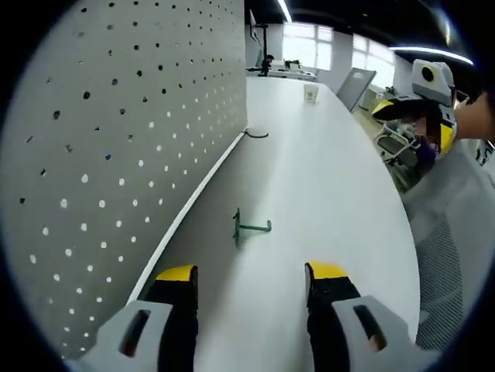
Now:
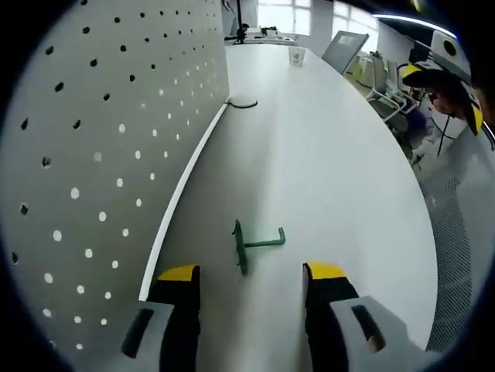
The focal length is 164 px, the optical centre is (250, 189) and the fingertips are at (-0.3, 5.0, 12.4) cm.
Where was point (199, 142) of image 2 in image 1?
[212, 167]
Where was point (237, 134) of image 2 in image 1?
[249, 158]
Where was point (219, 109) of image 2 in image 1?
[236, 137]
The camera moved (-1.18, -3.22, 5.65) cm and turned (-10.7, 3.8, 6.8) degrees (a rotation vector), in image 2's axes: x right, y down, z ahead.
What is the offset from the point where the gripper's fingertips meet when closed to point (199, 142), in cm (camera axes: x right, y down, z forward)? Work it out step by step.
Same point in image 1: (212, 167)
Lens distortion: too large to triangulate
Estimated depth ≈ 19.9 cm
Right of the camera ≈ -6.6 cm
Down from the camera ≈ -6.0 cm
From the fingertips = (right, down, depth) - fingertips = (-6.6, -6.0, 19.9) - (-0.3, 5.0, 12.4) = (-6.3, -11.0, 7.5) cm
Would closing now pinch that exact spot? no
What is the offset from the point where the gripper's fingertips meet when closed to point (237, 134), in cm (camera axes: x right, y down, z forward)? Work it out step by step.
Same point in image 1: (249, 158)
Lens distortion: too large to triangulate
Estimated depth ≈ 22.4 cm
Right of the camera ≈ -1.8 cm
Down from the camera ≈ -7.8 cm
From the fingertips = (right, down, depth) - fingertips = (-1.8, -7.8, 22.4) - (-0.3, 5.0, 12.4) = (-1.5, -12.8, 10.0) cm
Would closing now pinch that exact spot? no
